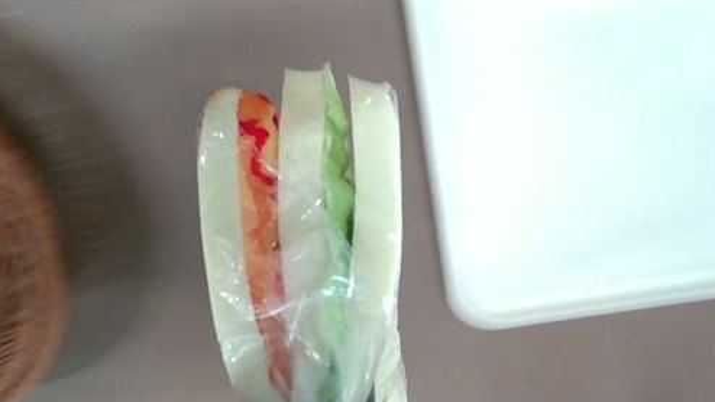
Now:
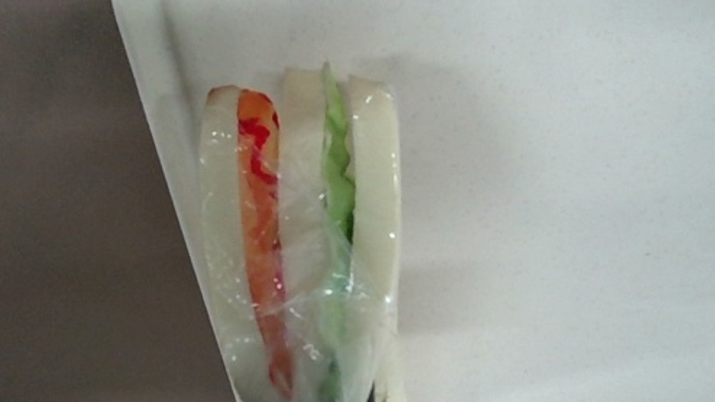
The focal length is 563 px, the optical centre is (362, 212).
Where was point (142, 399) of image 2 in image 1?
hidden
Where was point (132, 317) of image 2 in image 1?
hidden
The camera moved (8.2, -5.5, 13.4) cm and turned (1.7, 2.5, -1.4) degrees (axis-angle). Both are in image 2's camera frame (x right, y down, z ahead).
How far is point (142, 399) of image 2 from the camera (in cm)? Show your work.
In image 1: hidden, so can't triangulate
Depth by eye ≈ 23.4 cm
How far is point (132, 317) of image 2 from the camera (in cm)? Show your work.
In image 1: hidden, so can't triangulate
Depth by eye ≈ 21.7 cm
